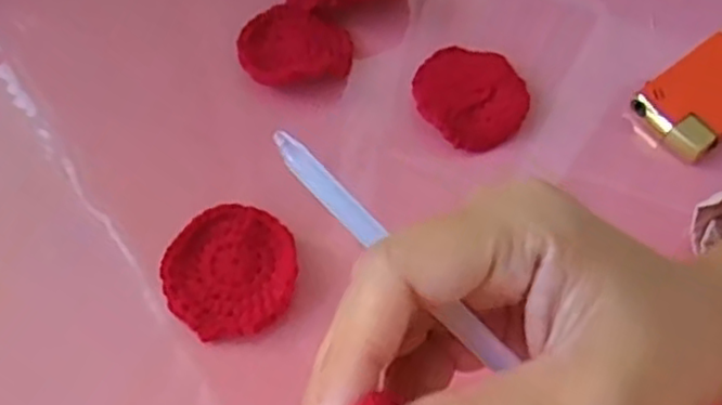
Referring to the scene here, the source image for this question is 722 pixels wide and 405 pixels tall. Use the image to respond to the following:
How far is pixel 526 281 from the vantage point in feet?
0.604

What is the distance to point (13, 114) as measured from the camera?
34.77 inches

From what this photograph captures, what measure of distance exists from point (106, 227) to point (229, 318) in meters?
0.777

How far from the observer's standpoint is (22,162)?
897 millimetres

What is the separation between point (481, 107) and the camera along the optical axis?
32.1 cm

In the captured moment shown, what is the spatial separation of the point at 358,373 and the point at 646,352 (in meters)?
0.071

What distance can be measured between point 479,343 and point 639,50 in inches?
29.24

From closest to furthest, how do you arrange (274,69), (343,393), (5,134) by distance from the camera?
1. (343,393)
2. (274,69)
3. (5,134)

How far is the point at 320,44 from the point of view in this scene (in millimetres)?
331

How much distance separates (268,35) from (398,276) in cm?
19.2

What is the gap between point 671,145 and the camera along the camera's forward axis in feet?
1.052

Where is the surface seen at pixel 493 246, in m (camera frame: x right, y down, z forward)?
(0.031, 0.010, 0.179)

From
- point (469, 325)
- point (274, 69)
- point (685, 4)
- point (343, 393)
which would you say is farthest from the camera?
point (685, 4)

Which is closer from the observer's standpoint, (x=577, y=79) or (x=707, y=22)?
(x=707, y=22)

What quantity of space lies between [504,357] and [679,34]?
0.736 metres

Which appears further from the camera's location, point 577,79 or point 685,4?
point 577,79

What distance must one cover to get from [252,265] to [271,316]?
0.074 ft

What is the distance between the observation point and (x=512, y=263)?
0.598 ft

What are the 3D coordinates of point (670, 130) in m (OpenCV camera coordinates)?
(0.130, -0.030, 0.319)

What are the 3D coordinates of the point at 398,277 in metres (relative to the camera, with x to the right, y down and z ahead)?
(0.009, 0.017, 0.174)

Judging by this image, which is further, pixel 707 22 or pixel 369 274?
pixel 707 22

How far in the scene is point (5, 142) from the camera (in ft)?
2.891

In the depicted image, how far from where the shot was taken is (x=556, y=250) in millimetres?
183
